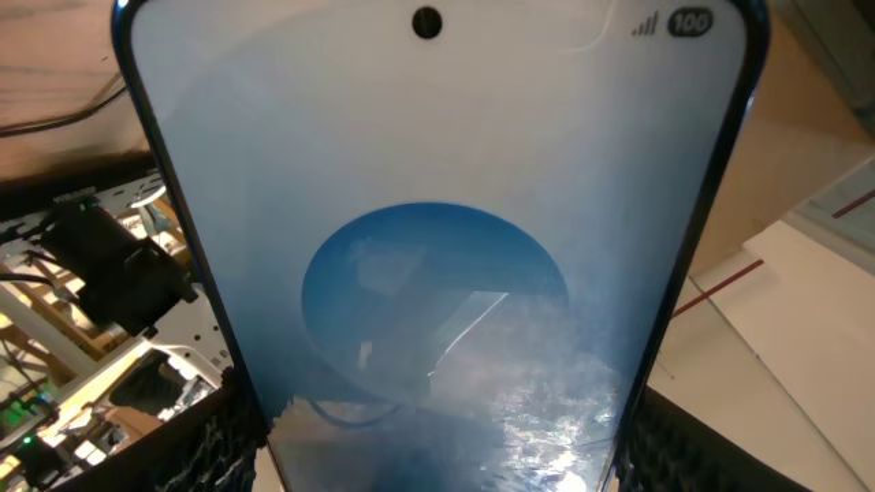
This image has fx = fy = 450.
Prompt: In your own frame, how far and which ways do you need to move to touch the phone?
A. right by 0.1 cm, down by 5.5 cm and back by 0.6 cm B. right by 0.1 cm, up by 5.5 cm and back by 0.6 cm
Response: B

